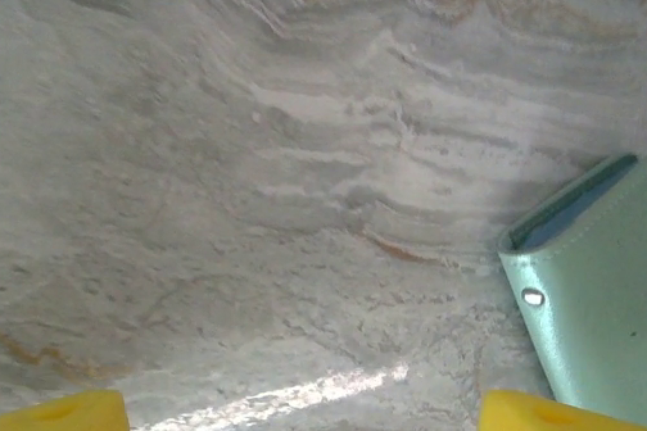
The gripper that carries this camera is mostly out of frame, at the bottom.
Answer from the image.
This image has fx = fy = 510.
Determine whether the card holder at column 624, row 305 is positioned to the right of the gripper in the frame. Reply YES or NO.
YES
